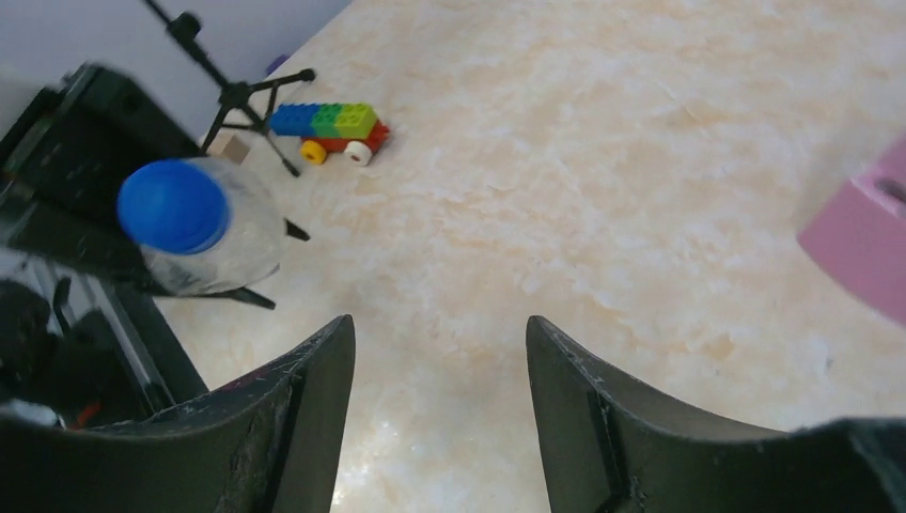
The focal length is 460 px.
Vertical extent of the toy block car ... 5.1 centimetres
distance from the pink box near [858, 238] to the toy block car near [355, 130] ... 41.5 centimetres
